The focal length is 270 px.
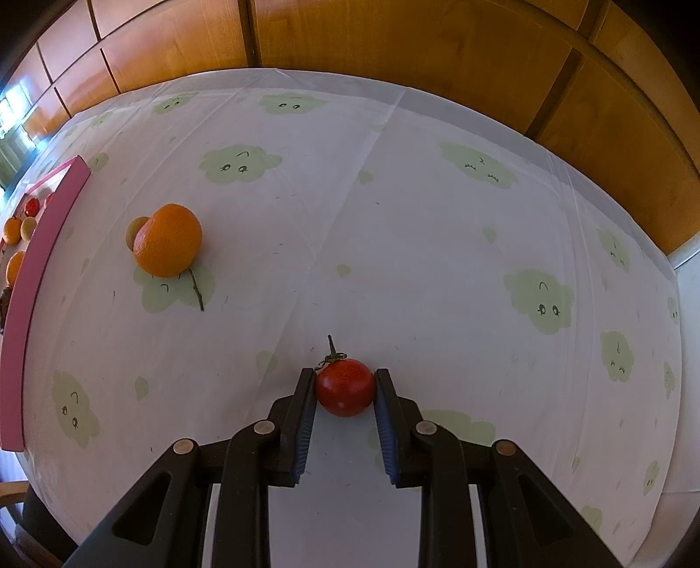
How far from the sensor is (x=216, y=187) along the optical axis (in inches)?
6.18

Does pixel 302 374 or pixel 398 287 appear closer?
pixel 302 374

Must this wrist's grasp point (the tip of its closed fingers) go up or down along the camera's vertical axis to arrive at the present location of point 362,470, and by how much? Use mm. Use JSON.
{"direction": "down", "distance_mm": 40}

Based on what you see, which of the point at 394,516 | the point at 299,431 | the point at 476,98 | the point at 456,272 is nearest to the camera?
the point at 299,431

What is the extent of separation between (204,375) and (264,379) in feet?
0.104

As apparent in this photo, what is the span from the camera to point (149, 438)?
0.335 feet

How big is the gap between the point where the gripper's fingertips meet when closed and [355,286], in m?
0.047

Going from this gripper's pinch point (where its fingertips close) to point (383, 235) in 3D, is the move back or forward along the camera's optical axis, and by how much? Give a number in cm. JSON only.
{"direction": "forward", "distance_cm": 1.9}

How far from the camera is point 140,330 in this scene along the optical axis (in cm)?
12.2

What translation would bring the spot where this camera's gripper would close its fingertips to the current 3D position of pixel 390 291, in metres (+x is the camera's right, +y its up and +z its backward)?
(0.023, 0.044, -0.008)

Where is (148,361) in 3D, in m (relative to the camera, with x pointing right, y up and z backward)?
(-0.108, -0.031, -0.117)

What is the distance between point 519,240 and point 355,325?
0.130 m

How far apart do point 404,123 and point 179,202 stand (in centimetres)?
18.9

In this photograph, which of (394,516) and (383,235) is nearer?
(394,516)

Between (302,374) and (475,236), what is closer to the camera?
(302,374)

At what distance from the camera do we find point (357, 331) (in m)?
0.130

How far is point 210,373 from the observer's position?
0.388ft

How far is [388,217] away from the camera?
15.3 centimetres

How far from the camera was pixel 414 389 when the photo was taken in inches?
4.79

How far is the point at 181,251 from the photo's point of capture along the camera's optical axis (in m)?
0.118

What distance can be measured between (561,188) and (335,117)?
22.8 cm

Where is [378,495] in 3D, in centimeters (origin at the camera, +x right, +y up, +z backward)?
(1.6, -8.9, -10.3)

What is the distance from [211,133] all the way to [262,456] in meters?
0.240

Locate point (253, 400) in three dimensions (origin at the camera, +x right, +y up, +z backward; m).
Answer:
(-0.043, -0.044, -0.116)

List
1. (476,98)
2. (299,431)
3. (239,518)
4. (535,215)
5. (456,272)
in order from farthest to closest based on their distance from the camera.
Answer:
1. (476,98)
2. (535,215)
3. (456,272)
4. (299,431)
5. (239,518)

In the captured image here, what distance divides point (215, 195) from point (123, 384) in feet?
0.438

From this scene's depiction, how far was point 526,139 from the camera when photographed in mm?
205
